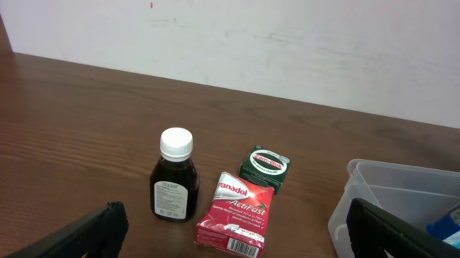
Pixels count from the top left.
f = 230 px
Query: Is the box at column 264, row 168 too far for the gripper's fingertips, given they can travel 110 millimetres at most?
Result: Yes
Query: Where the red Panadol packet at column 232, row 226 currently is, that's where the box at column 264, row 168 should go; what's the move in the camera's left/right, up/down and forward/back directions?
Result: Left 45 millimetres, down 44 millimetres, back 94 millimetres
